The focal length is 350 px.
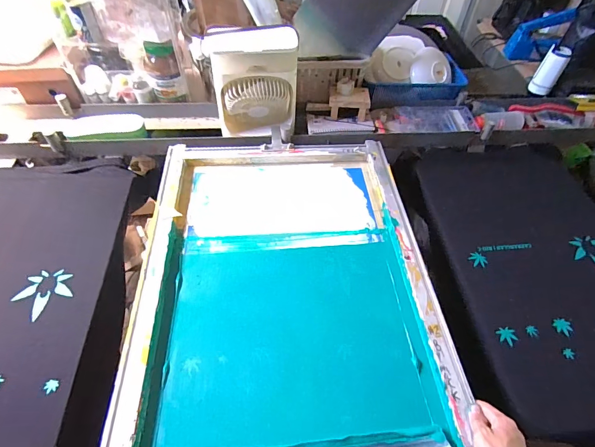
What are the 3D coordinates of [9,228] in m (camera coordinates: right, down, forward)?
(-0.614, 0.011, 0.784)

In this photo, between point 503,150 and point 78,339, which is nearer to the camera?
point 78,339

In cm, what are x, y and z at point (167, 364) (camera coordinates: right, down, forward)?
(-21.1, 22.9, 58.4)

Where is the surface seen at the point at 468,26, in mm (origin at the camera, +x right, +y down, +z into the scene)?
(1158, -1329, 2318)

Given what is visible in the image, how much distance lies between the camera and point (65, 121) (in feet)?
3.344

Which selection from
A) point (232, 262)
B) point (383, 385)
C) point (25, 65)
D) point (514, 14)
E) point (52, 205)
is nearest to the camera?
point (383, 385)

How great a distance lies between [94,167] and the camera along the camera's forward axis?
92.4 centimetres

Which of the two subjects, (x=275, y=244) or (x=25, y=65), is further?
(x=25, y=65)

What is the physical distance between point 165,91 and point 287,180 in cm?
44.5

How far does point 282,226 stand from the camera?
79.8cm

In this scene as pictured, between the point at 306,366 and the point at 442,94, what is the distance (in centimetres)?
89.5

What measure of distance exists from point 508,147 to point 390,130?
37.6 centimetres

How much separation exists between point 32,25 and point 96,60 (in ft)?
0.503

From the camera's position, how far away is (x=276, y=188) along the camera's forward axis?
870mm

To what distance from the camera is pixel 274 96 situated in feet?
2.953

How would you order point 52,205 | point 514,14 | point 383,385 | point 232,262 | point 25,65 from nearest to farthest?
point 383,385
point 232,262
point 52,205
point 25,65
point 514,14

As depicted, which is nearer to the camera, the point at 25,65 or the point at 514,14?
the point at 25,65

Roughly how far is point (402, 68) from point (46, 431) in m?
1.154

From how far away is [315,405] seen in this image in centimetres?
53.8

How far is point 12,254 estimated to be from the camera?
2.443 ft

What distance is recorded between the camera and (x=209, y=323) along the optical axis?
631mm

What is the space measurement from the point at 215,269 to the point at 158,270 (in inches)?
4.01

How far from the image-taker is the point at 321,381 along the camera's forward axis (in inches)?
22.22
